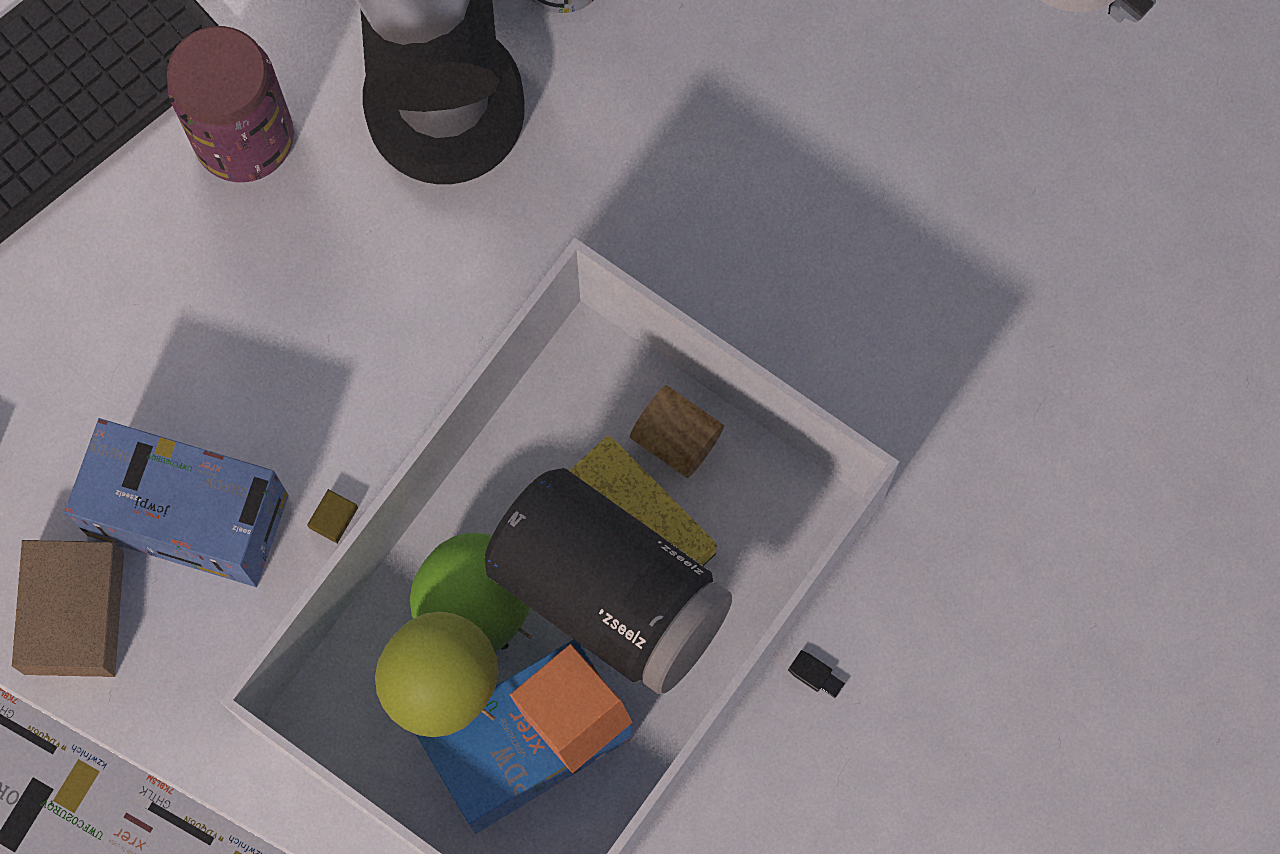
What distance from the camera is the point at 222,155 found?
1820 millimetres

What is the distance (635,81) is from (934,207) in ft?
0.764

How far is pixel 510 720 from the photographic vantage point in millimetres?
1715

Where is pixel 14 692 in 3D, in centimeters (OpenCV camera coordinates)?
(-42.4, 18.0, 179.2)

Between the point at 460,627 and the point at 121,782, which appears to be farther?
the point at 121,782

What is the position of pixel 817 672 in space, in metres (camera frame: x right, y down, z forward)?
(0.120, 0.166, 1.788)

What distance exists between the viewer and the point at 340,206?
6.154 feet

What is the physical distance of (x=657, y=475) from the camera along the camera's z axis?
1825mm

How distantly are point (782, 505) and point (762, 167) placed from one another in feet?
0.812

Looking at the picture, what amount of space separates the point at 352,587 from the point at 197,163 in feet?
1.107

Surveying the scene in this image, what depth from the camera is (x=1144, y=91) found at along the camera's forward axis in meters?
1.897

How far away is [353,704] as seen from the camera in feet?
5.862

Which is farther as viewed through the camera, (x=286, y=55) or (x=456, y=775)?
(x=286, y=55)

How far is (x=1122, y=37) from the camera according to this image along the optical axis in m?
1.907

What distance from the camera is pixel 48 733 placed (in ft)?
8.627

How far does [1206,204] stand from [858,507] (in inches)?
14.91

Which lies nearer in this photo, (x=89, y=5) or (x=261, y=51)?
(x=261, y=51)
